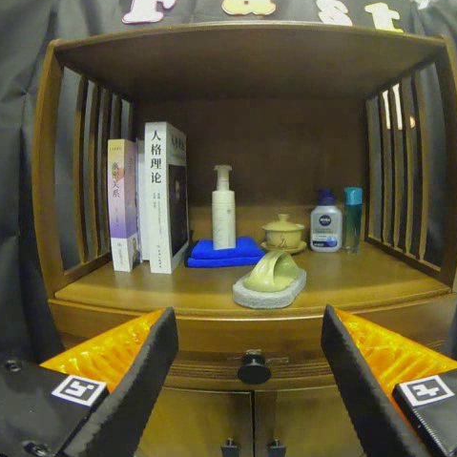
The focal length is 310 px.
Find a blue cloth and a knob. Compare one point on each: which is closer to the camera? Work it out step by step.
Blue cloth: at (238, 256), depth ≈ 52.2 cm
Knob: at (252, 373), depth ≈ 28.2 cm
Comparison: 28.2 < 52.2
Answer: knob
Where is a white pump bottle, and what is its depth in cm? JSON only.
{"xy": [222, 197], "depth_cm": 57.9}
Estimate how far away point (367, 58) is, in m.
0.419
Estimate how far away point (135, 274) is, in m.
0.453
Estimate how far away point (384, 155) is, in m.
0.586
